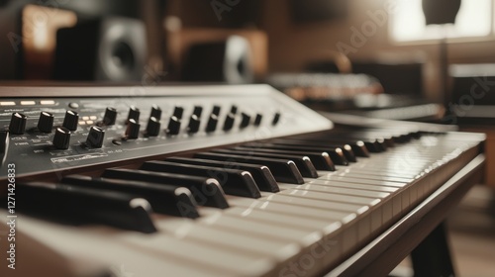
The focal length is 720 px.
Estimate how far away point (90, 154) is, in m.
0.360
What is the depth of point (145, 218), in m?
0.276
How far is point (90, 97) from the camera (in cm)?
41.3
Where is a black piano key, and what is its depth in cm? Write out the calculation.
Position in the image: (84, 206)
Edges: (5, 202), (149, 218)
Size in the image = √((149 − 5)² + (218 − 202)²) = 145 px
Physical size ≈ 5.8 cm
Depth = focal length × physical size / size in the image = 720 × 5.8 / 145 = 28.8 cm
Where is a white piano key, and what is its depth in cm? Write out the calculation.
Position in the image: (239, 241)
Edges: (158, 226), (297, 252)
Size in the image = √((297 − 158)² + (252 − 226)²) = 141 px
Physical size ≈ 5.2 cm
Depth = focal length × physical size / size in the image = 720 × 5.2 / 141 = 26.6 cm
